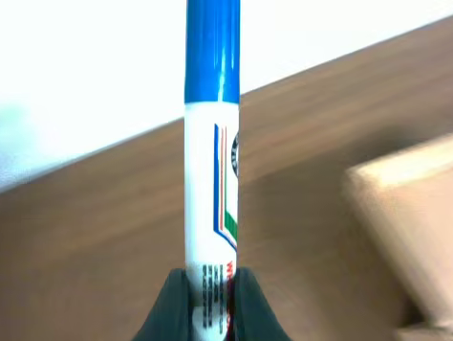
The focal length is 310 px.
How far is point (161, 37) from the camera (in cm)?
40.0
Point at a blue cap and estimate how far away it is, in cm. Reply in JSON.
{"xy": [212, 14], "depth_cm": 7.6}
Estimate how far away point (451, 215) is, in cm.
28.5
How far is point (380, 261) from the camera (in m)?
0.354
